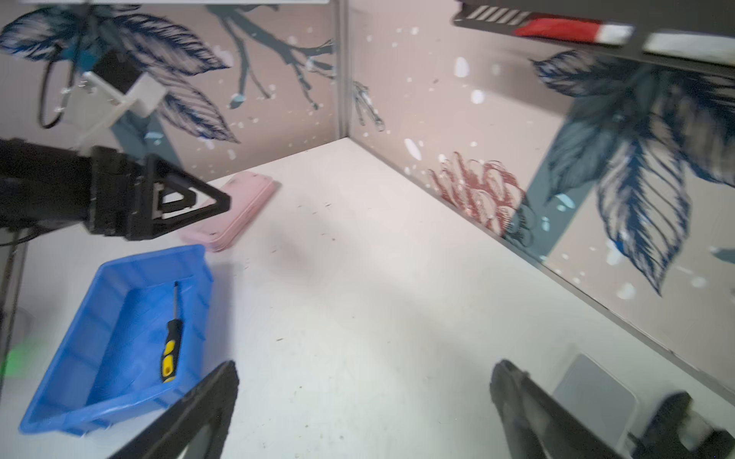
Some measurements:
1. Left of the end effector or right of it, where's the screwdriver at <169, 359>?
left
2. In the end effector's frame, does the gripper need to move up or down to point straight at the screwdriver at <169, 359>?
down
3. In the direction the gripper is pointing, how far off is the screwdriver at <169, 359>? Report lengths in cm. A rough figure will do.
around 14 cm
